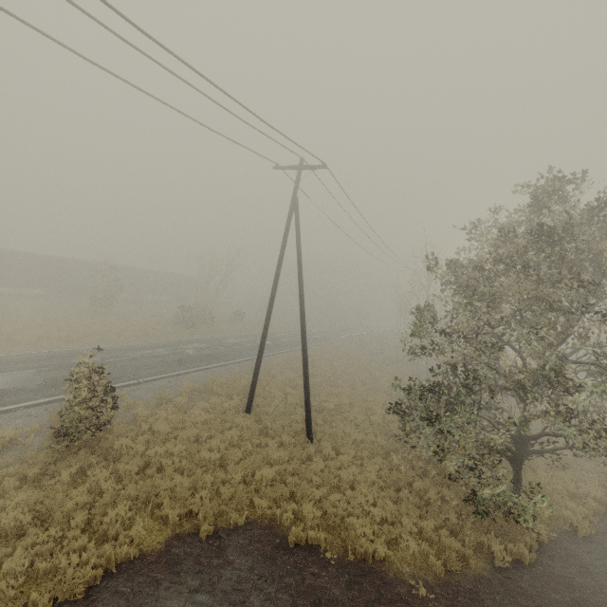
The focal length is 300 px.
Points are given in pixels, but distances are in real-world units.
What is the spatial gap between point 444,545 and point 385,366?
22396 mm

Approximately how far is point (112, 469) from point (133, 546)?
119 inches

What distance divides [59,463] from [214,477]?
179 inches

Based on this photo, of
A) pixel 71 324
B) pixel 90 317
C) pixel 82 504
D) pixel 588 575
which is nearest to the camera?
pixel 82 504

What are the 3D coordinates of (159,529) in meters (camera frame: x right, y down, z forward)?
(-3.72, 5.85, 7.86)

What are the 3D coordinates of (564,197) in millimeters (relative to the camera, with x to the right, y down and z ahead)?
(7432, -3008, 8633)

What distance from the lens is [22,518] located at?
703cm

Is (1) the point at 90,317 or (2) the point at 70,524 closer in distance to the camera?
(2) the point at 70,524

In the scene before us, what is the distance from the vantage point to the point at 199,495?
868cm

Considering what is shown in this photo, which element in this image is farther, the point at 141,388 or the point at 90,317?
the point at 90,317

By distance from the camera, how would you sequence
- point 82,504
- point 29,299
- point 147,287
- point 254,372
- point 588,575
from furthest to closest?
point 147,287 > point 29,299 > point 254,372 > point 588,575 > point 82,504

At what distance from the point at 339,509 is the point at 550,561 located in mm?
6400

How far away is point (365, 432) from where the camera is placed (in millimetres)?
14859

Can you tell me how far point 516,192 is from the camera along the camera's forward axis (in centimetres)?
950

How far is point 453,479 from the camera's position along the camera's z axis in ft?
31.9

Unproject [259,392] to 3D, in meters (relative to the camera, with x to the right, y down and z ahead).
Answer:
(-2.49, 5.01, 17.14)

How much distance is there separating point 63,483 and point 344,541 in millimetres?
8285

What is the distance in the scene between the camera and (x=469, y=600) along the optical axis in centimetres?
730

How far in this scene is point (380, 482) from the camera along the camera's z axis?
10.9 metres

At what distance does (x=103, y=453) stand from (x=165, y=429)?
2170 millimetres

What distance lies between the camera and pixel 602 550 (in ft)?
32.1

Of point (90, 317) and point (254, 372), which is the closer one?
point (254, 372)
